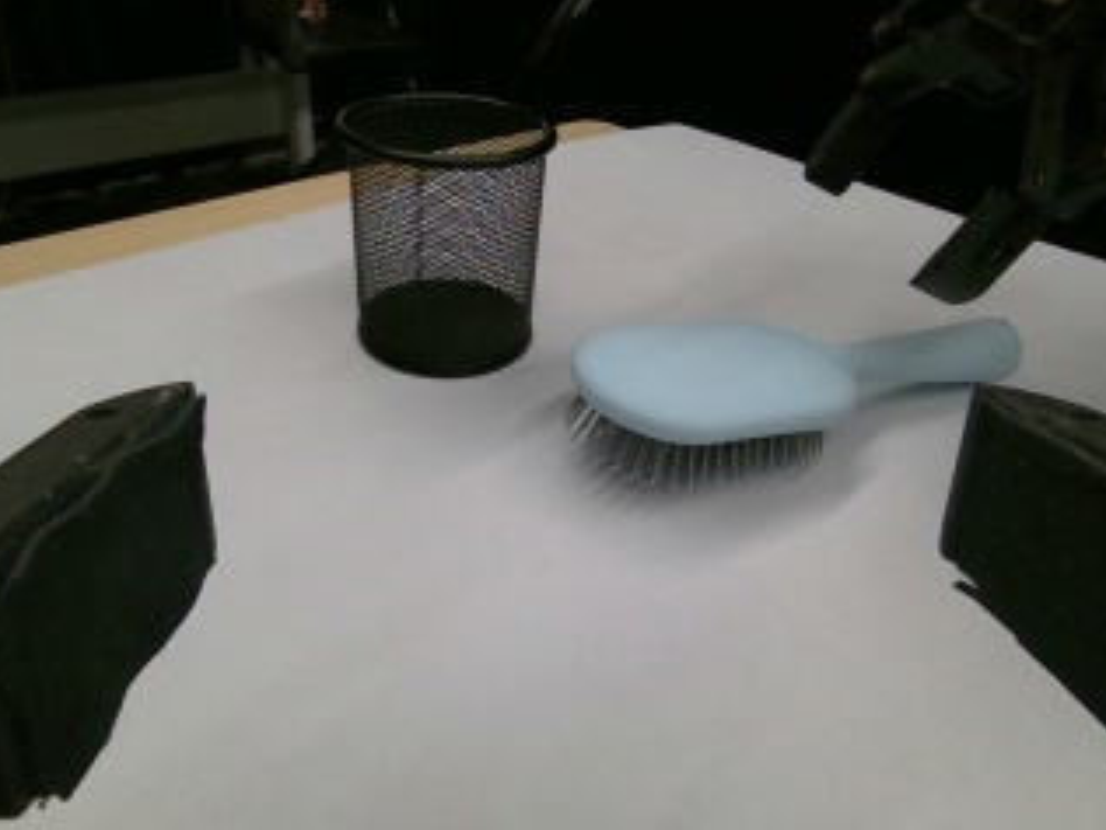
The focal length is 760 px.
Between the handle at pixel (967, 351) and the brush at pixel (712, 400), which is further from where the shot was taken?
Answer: handle
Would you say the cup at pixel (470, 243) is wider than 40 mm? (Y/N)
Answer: Y
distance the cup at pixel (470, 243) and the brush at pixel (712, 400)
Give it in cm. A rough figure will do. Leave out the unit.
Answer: 11
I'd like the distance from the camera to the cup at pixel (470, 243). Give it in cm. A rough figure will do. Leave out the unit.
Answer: 30
